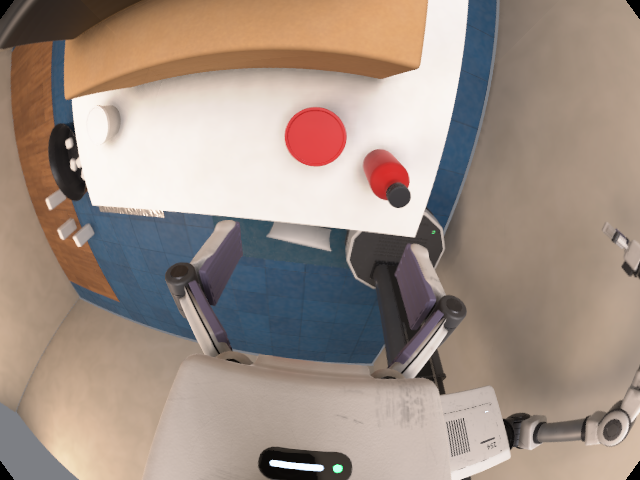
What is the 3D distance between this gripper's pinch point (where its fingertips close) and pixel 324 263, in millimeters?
1483

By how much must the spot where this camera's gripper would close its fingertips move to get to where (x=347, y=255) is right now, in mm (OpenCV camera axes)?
(146, 78, 1108)

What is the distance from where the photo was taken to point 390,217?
57.3 centimetres

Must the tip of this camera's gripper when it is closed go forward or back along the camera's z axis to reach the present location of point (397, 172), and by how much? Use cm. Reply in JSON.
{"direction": "forward", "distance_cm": 24.0}

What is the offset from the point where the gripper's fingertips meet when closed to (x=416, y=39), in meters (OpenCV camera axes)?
(0.111, -0.238, 0.049)

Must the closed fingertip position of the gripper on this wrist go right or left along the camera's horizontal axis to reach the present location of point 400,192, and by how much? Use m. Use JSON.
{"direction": "right", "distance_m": 0.124}

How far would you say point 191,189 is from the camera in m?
0.546

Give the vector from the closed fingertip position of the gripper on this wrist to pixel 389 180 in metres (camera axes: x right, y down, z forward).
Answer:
(0.116, -0.105, 0.237)

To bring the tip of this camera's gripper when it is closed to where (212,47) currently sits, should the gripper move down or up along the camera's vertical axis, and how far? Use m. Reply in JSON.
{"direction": "up", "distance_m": 0.240}

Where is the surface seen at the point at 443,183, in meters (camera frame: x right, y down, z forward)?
(0.744, -0.340, 1.249)

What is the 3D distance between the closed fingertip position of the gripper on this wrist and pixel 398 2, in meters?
0.293

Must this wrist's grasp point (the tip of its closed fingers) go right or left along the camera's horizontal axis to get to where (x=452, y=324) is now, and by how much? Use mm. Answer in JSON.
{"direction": "right", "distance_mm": 57}

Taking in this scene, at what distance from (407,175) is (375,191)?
6.6 centimetres

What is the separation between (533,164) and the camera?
2.176 ft

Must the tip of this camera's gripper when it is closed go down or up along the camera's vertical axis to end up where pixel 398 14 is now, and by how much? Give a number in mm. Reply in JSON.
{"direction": "up", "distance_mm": 263}

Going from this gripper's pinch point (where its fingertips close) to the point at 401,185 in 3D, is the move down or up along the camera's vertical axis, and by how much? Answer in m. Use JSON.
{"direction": "up", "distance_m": 0.090}

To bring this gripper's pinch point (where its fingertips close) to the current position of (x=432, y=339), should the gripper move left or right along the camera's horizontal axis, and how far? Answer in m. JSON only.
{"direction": "right", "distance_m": 0.043}

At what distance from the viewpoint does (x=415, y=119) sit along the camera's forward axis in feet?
1.410

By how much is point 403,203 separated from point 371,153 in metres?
0.167

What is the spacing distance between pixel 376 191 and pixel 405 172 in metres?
0.063
